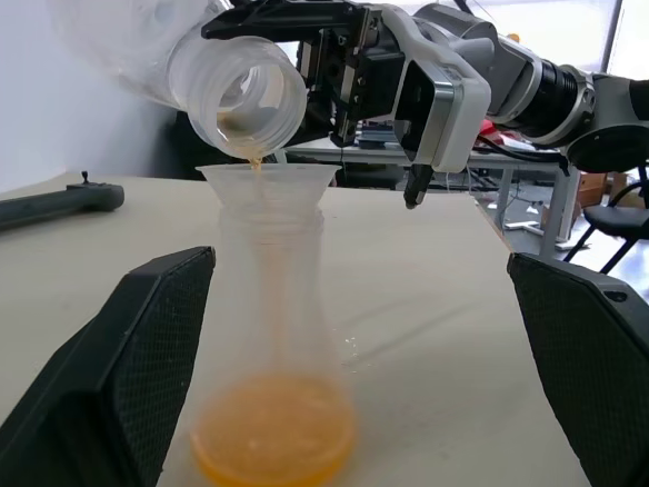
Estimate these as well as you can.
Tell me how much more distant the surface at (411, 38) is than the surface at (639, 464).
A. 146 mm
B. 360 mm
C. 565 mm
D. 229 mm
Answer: A. 146 mm
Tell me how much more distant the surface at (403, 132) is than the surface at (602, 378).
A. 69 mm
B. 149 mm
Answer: B. 149 mm
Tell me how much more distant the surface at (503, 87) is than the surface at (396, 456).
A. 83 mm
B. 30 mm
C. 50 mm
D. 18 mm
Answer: A. 83 mm
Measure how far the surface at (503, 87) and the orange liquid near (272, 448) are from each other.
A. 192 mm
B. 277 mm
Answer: B. 277 mm
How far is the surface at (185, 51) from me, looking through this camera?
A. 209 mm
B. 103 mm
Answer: A. 209 mm
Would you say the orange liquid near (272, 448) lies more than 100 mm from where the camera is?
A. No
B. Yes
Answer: B. Yes
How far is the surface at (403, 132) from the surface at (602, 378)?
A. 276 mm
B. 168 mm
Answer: B. 168 mm
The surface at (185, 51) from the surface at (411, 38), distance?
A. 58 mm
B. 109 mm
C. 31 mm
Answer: B. 109 mm
